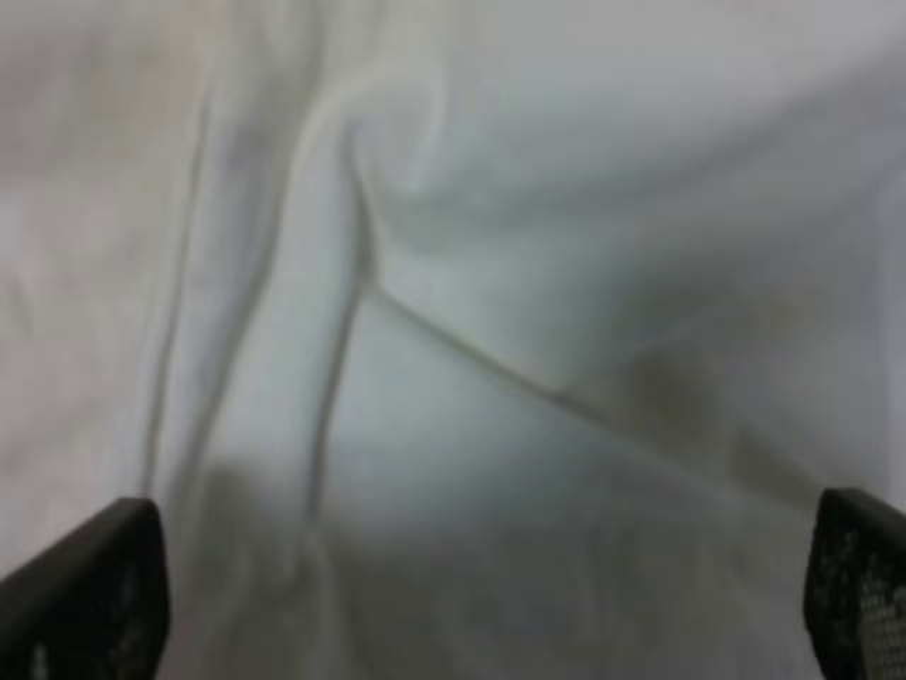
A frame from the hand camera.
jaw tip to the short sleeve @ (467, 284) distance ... 6.0 cm
